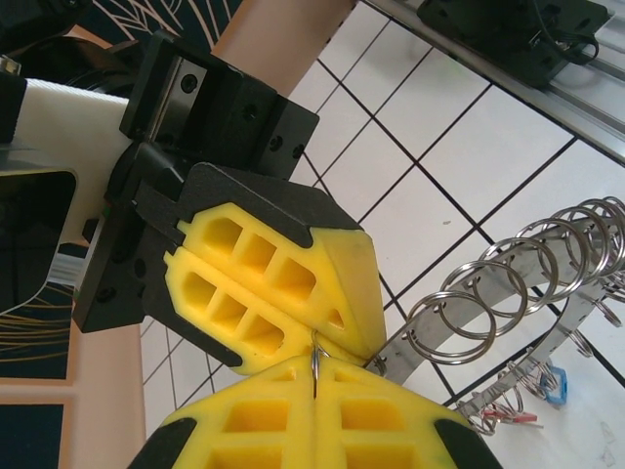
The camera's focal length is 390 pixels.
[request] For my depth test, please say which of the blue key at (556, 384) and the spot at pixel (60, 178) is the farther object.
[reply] The blue key at (556, 384)
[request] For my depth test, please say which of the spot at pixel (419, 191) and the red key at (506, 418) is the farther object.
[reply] The spot at pixel (419, 191)
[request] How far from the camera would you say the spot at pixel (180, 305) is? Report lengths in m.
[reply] 0.12 m
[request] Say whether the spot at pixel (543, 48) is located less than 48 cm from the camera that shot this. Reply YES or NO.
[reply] YES
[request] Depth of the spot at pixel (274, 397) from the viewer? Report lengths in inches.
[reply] 3 in
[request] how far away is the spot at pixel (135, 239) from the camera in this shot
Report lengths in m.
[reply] 0.13 m
